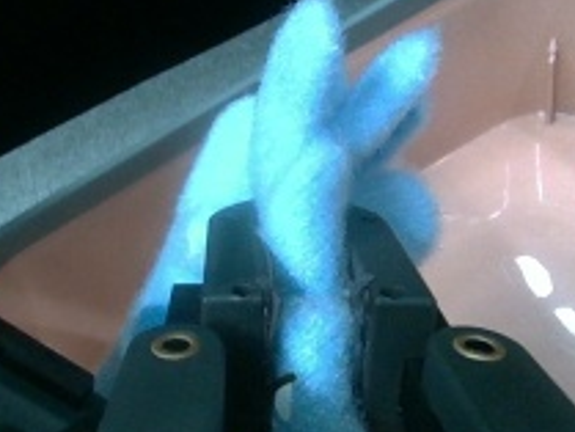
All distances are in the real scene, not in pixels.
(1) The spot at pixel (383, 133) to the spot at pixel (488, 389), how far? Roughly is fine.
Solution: Around 6 cm
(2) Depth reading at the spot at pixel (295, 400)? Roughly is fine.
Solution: Around 8 cm
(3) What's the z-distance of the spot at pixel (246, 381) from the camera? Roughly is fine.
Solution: Around 8 cm
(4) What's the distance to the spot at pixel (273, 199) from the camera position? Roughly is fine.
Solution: Around 9 cm
